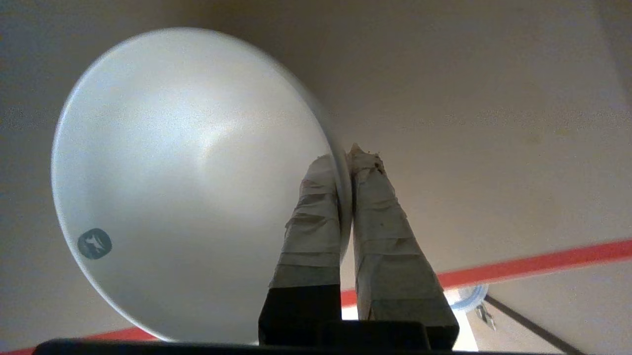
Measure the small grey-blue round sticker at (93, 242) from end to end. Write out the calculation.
Physical size ≈ 1.2 cm
Endpoints: (88, 231), (101, 257)
Size in the image = √((101 - 88)² + (257 - 231)²) = 29 px
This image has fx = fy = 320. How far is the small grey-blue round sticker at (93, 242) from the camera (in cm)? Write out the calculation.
Distance from the camera = focal length · physical size / size in the image = 320 · 1.2 / 29 = 13.2 cm
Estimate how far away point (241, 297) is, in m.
0.148
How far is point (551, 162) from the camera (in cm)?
18.9
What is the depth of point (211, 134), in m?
0.161
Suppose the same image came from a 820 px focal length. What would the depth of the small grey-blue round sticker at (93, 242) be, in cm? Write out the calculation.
Distance from the camera = focal length · physical size / size in the image = 820 · 1.2 / 29 = 33.9 cm
